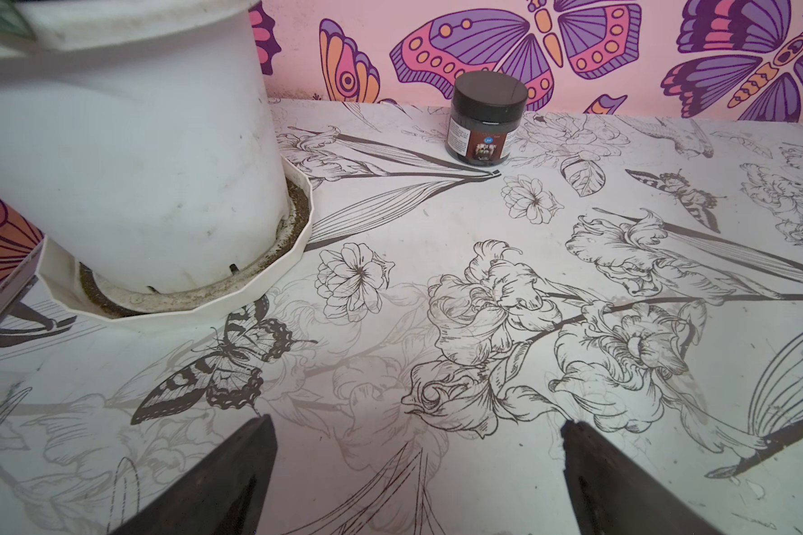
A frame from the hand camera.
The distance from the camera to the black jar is 26.4 cm.
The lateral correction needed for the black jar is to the right.
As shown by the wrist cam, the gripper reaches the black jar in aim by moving up.
